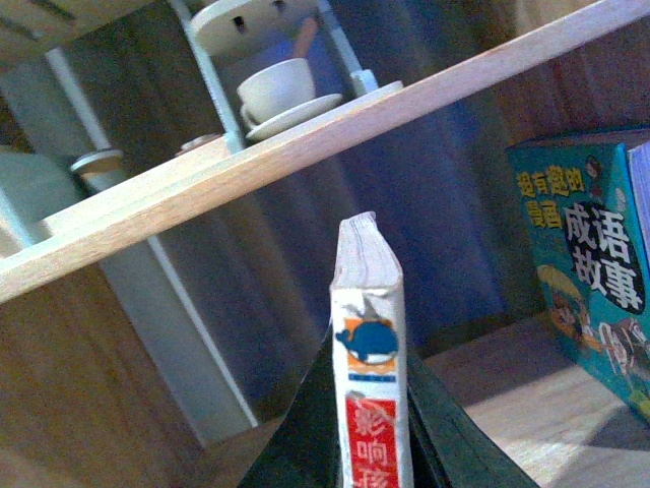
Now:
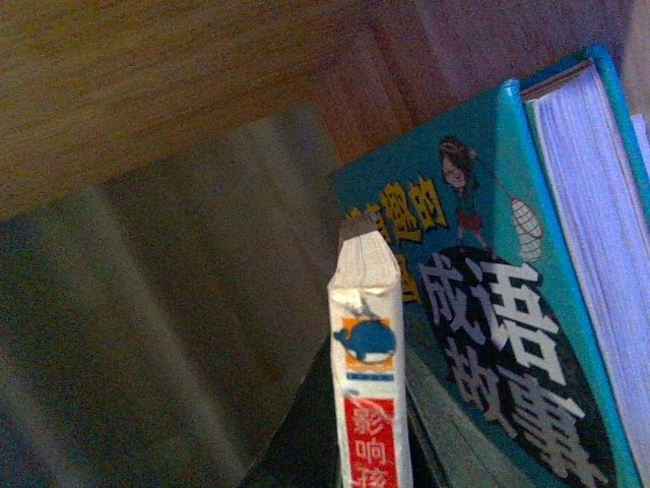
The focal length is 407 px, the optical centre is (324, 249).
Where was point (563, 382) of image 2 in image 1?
[629, 262]
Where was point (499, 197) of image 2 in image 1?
[610, 185]
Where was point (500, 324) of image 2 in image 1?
[604, 238]
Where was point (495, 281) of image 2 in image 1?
[604, 218]
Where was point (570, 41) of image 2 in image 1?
out of view
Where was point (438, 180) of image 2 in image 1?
[583, 171]
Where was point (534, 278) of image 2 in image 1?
[621, 218]
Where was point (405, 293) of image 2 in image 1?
[552, 222]
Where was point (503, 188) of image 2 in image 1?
[612, 182]
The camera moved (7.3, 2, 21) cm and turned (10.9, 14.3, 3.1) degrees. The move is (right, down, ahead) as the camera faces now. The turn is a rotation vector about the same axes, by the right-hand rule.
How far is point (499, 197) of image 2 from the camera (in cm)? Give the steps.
In image 1: (610, 185)
Lens distortion: small
Without the rotation = (610, 185) rotated by (-10.9, -14.3, -3.1) degrees = (475, 256)
Parallax in y = 256 - 197 = 59 px
Pixels from centre = 256 - 249 = 7 px
Depth = (focal length × move down - pixels from centre × move ahead) / parallax = (407 × 2 - 7 × 21) / 59 = (814 - 147) / 59 = 667 / 59 = 11.3 cm
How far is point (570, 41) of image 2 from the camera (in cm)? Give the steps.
In image 1: out of view, so can't triangulate
Depth ≈ 12.4 cm
